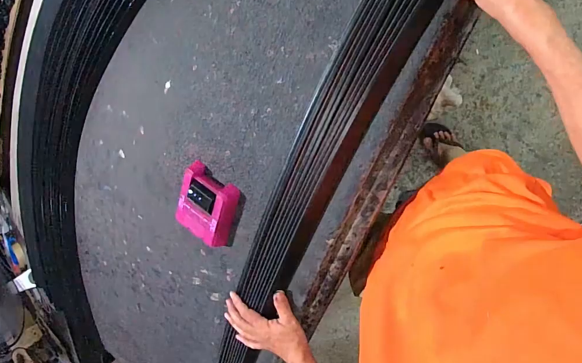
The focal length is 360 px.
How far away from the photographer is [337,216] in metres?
0.514

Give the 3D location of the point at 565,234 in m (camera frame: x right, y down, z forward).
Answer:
(0.274, 0.067, 0.290)

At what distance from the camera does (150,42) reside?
60.1 cm

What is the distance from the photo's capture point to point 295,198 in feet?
1.682

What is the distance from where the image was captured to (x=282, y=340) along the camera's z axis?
56.6cm

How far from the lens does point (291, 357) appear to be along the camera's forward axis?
21.64 inches

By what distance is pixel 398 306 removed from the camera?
1.084ft

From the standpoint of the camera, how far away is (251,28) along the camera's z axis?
505 mm

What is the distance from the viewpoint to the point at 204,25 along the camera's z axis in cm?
54.1

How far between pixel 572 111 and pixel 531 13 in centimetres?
11.3

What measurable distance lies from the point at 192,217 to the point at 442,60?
454 millimetres

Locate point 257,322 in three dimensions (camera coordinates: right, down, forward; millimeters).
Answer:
(-74, 237, 586)

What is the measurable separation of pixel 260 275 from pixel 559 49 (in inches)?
20.67

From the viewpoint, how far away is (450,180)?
1.552ft

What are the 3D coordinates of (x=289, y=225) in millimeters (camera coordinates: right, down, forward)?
(-4, 64, 529)
